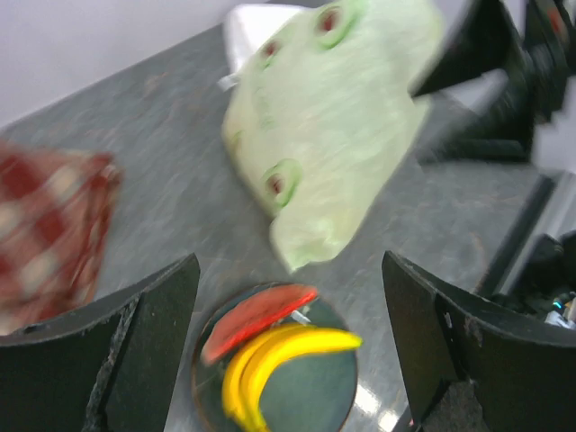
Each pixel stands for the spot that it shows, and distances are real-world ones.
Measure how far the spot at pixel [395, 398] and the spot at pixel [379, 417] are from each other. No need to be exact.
0.03 m
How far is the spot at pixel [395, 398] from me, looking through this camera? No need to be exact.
0.48 m
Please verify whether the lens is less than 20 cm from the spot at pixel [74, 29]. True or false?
false
